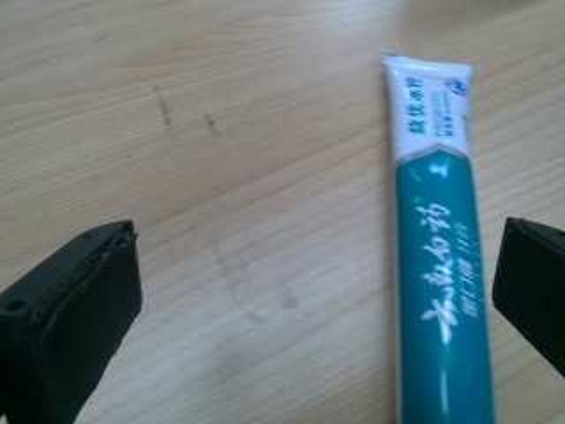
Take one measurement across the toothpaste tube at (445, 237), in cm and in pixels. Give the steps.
Real span ≈ 3.1 cm
Opposite edges: (397, 240), (480, 236)
Apparent span = √((480 − 397)² + (240 − 236)²) = 83 px
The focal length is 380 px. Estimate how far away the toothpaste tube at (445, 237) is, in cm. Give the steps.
Depth = focal length × real span / apparent span = 380 × 3.1 / 83 = 14.2 cm
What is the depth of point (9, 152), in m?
0.200
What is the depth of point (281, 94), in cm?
20.9
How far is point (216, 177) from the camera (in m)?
0.187
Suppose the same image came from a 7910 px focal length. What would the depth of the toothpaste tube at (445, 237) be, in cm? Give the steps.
Depth = focal length × real span / apparent span = 7910 × 3.1 / 83 = 295.4 cm
